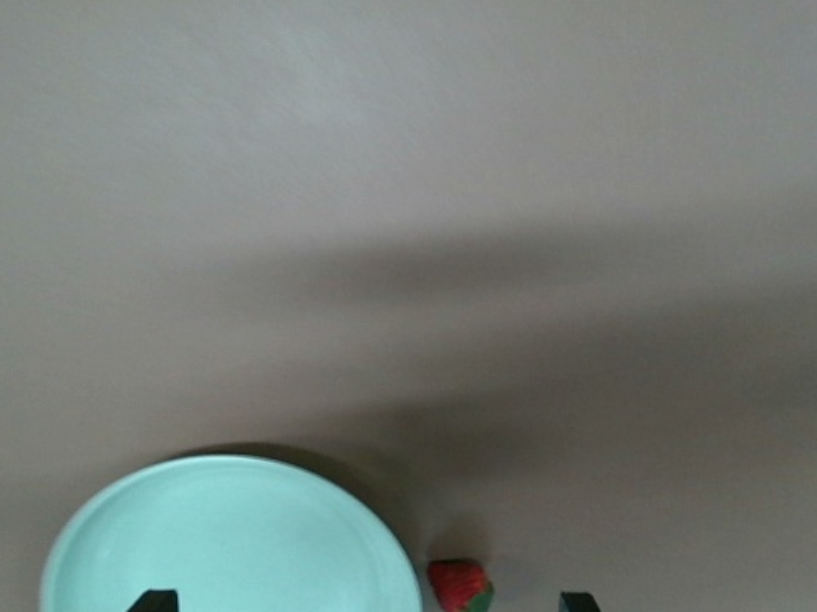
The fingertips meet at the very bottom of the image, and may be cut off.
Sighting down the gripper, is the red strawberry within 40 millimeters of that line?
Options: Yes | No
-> No
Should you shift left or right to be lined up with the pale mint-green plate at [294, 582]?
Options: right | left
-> left
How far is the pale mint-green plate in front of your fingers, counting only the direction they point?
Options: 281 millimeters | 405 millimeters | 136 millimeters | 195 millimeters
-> 195 millimeters
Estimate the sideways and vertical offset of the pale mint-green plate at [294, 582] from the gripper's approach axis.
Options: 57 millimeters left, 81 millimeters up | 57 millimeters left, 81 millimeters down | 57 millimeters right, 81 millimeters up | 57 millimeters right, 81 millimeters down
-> 57 millimeters left, 81 millimeters down
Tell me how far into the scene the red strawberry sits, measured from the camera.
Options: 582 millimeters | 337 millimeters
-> 337 millimeters
